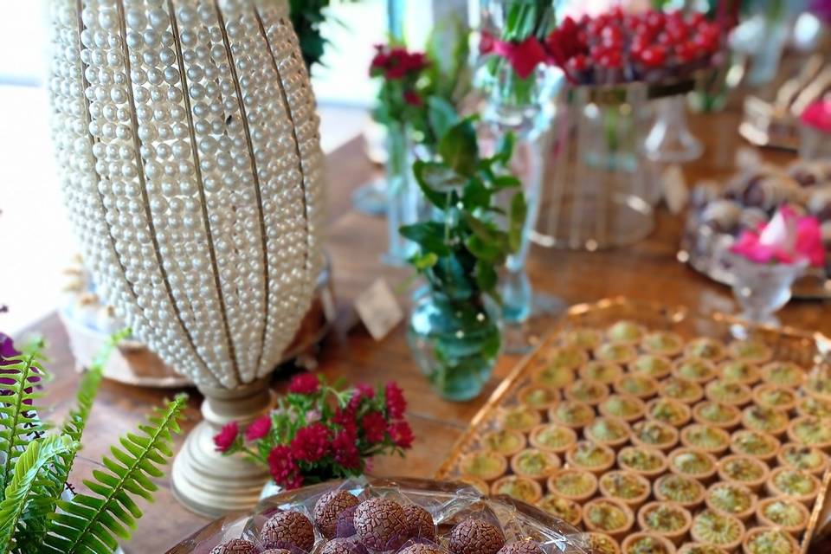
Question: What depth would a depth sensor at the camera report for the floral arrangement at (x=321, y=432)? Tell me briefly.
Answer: I'd estimate 33.8 inches.

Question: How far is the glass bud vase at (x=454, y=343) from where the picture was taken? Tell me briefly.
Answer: Looks like 40.5 inches.

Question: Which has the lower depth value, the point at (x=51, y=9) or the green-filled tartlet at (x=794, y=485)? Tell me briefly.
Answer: The point at (x=51, y=9), I think.

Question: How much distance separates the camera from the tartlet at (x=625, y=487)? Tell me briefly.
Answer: The depth is 36.9 inches.

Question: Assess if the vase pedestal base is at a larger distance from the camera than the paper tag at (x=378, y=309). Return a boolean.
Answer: false

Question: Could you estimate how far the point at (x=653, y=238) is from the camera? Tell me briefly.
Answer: 53.7 inches.

